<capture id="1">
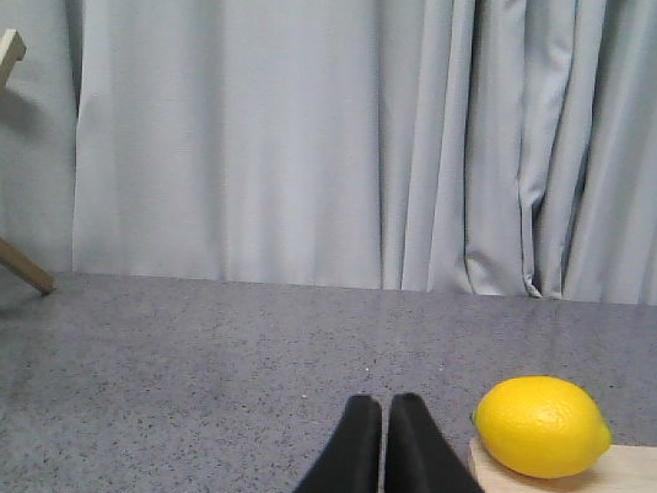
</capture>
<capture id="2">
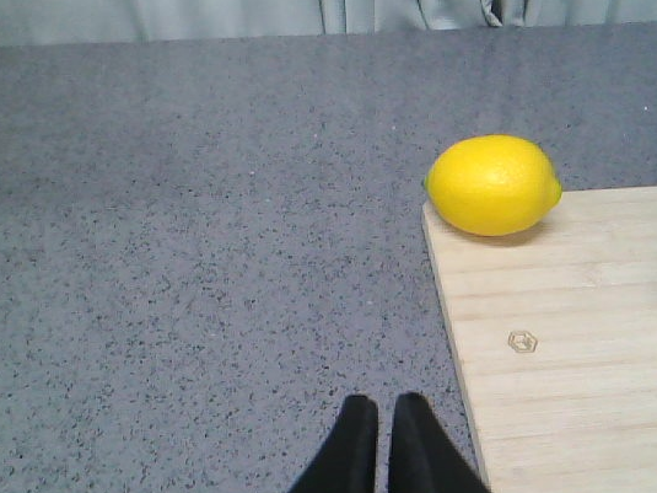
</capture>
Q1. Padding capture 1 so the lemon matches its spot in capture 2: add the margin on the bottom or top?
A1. Bottom

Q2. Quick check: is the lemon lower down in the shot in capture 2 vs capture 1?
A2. No

